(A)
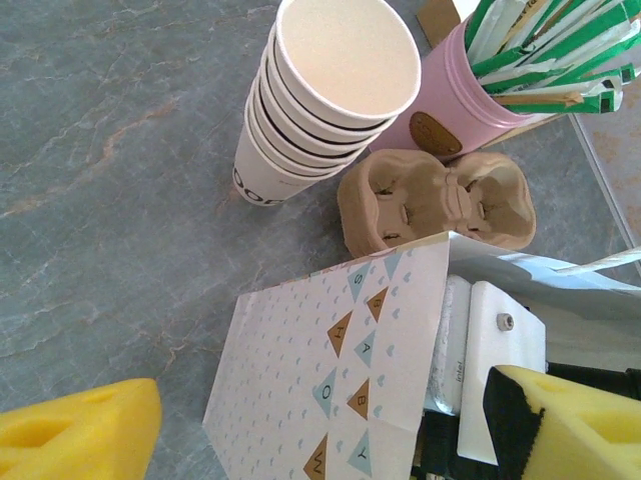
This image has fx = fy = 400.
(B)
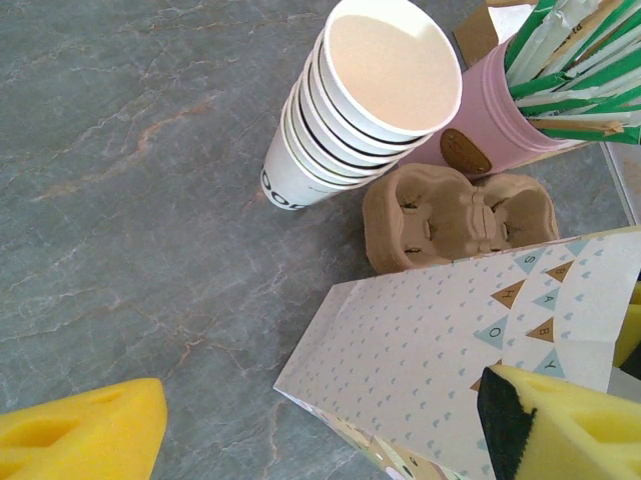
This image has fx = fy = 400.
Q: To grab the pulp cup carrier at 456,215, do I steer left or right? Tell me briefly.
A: Compared with the jaws, the pulp cup carrier at 456,215 is off to the right.
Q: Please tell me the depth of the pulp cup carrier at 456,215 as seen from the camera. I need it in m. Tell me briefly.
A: The depth of the pulp cup carrier at 456,215 is 0.380m.
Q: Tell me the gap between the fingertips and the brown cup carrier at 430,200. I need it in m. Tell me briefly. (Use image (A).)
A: The separation between the fingertips and the brown cup carrier at 430,200 measures 0.319m.
